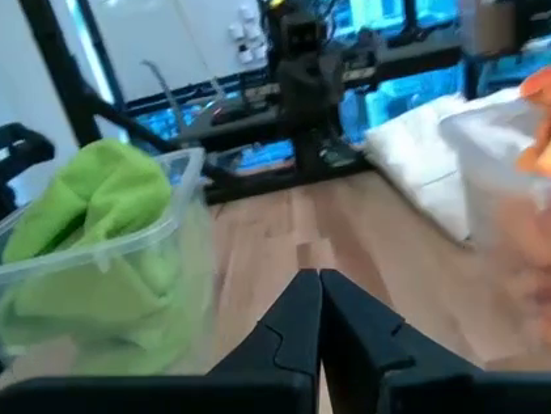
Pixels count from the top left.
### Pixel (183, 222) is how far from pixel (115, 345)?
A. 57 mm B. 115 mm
B

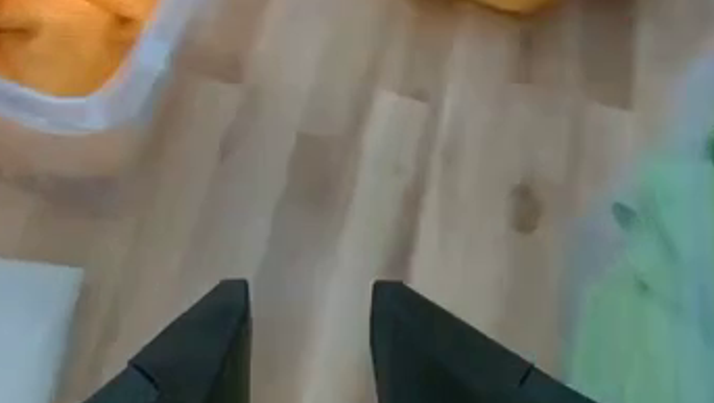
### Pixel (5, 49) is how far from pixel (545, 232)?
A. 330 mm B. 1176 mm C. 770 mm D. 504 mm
A

